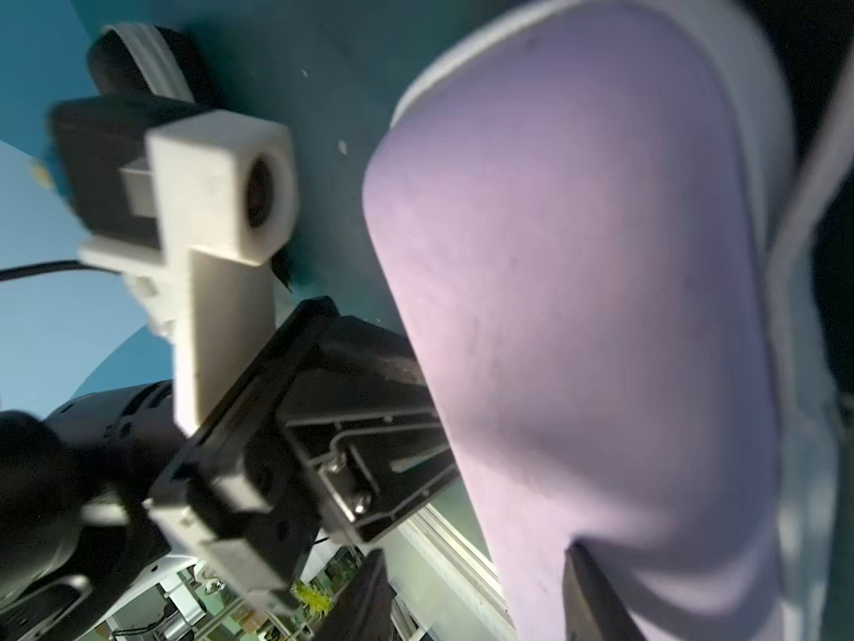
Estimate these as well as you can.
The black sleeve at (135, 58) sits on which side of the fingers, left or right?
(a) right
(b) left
(b)
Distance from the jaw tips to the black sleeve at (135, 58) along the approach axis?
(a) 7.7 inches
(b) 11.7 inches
(a)
